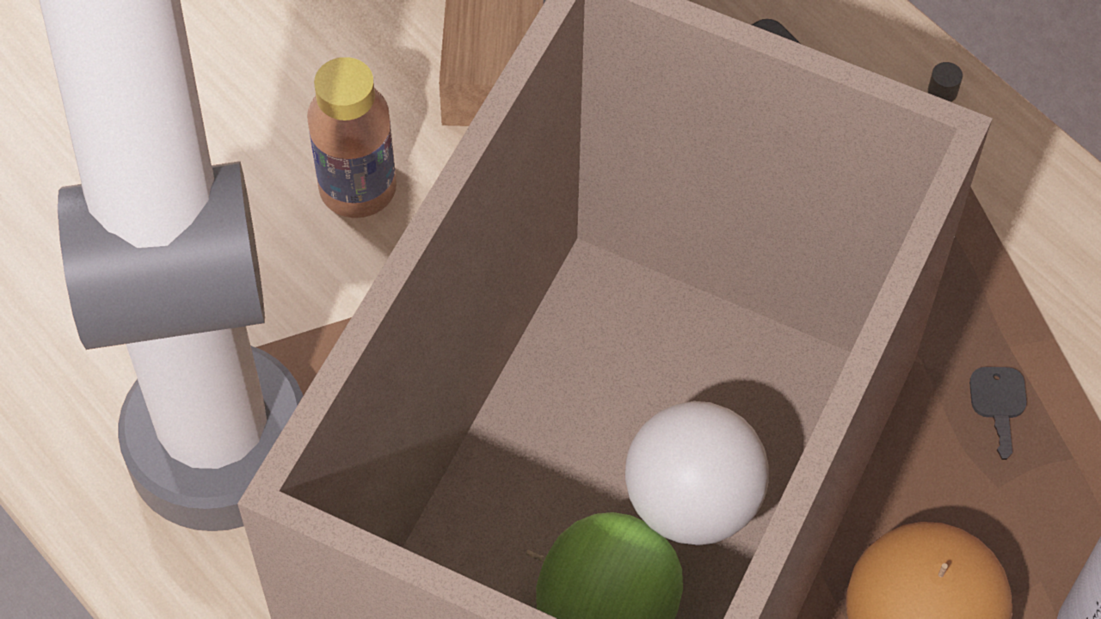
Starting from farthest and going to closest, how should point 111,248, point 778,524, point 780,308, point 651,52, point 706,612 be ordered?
point 780,308, point 706,612, point 651,52, point 111,248, point 778,524

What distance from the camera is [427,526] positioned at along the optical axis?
1.069m

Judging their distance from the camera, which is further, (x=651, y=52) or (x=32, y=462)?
(x=32, y=462)

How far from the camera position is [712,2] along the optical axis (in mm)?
1238

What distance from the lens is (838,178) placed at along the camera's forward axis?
997 millimetres

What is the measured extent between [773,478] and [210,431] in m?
0.281

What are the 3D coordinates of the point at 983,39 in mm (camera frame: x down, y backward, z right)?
(-297, -2377, 476)

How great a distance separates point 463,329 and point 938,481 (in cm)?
26.1

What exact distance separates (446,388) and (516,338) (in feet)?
0.330

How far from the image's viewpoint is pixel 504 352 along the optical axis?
1101 millimetres

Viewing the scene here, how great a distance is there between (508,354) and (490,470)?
64mm

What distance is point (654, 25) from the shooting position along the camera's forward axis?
96.5cm

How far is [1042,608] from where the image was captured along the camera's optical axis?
1053 millimetres

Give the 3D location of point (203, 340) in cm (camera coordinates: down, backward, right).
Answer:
(1.3, -94.5, -15.2)

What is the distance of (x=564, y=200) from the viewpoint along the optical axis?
1.091 meters

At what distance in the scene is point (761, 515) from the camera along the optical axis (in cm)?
107.3

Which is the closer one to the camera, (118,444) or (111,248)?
(111,248)
